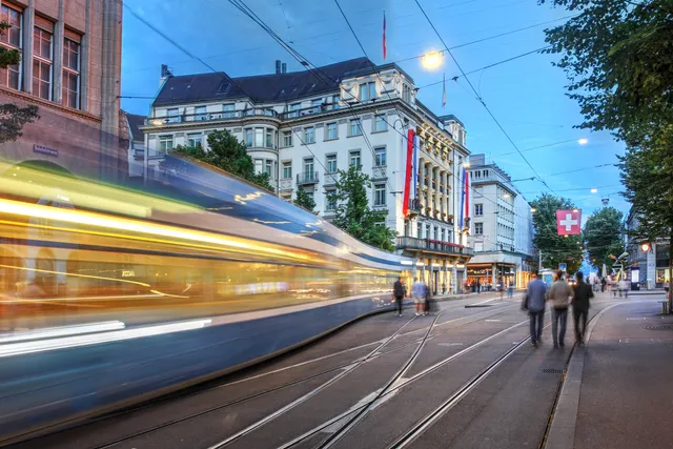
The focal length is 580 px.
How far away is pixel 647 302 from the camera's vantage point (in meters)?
36.3

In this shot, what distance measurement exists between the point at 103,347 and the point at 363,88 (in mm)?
50360

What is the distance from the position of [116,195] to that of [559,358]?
28.4ft

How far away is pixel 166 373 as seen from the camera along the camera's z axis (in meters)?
7.20

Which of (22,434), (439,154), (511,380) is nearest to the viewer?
(22,434)

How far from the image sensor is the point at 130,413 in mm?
6793

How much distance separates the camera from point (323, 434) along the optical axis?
598 cm

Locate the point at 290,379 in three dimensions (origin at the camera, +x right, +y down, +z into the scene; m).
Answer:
(-0.72, 2.43, 9.20)

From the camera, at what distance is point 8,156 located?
524 centimetres

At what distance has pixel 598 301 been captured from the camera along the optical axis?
40438 millimetres

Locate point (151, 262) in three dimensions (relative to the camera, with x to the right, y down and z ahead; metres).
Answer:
(-2.17, 0.45, 6.89)

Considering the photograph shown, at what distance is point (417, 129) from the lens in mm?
56812

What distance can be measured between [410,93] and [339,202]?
12.3 metres

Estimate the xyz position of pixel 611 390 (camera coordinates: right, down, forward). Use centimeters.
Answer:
(369, 223, 786)

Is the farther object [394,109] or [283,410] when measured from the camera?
[394,109]

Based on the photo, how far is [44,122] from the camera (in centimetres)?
575

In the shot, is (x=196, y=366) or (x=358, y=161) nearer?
(x=196, y=366)

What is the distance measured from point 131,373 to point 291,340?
5.57 metres

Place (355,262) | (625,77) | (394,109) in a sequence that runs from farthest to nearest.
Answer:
(394,109), (355,262), (625,77)

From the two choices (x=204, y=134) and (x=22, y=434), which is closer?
(x=22, y=434)

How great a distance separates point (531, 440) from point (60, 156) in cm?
542

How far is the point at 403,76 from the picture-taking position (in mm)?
54000

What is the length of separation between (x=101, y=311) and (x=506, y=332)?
510 inches
